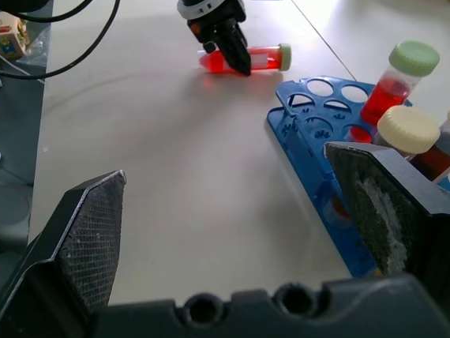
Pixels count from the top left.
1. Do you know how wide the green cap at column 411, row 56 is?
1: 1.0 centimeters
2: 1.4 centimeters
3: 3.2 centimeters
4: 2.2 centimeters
3
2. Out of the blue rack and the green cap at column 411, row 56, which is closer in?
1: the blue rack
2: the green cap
2
